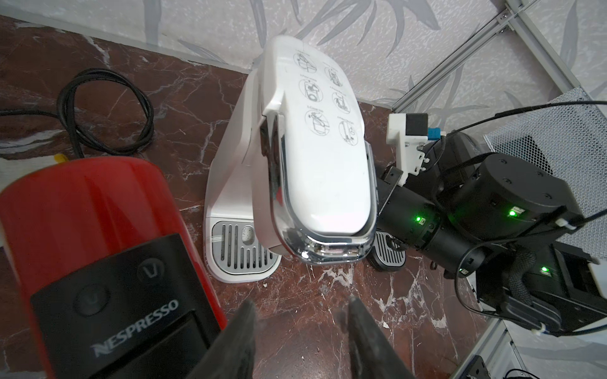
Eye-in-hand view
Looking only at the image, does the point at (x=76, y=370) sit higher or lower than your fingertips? Lower.
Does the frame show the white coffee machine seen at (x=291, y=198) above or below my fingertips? Above.
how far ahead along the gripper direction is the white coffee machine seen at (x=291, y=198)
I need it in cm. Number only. 6.1
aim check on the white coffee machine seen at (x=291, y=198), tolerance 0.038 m Yes.
